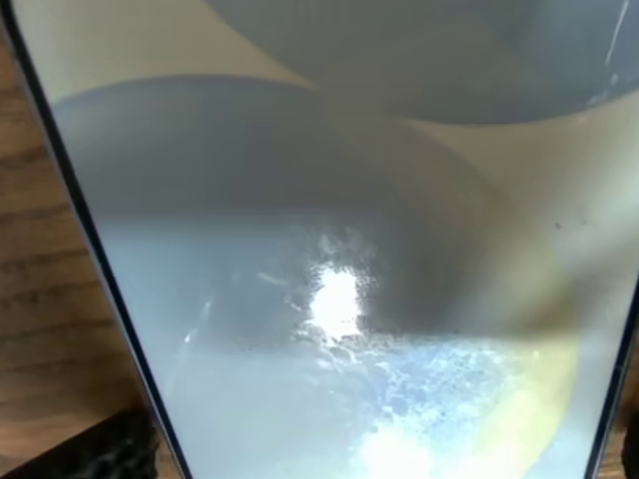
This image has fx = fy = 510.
fingertips → the phone:
5.5 cm
